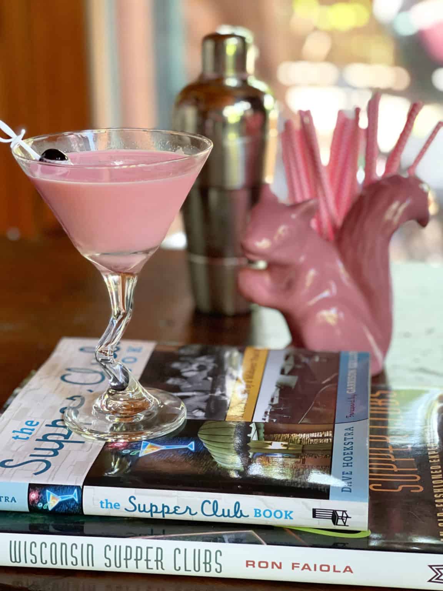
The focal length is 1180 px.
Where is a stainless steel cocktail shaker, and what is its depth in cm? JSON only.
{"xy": [225, 167], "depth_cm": 93.2}
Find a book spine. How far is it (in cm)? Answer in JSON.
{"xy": [224, 507], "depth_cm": 61.9}
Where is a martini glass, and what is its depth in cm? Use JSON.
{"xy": [119, 242], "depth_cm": 68.9}
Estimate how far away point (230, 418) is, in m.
0.691
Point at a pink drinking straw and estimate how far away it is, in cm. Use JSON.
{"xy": [320, 178], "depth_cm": 84.0}
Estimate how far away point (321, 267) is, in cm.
82.2
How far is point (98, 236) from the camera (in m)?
0.685
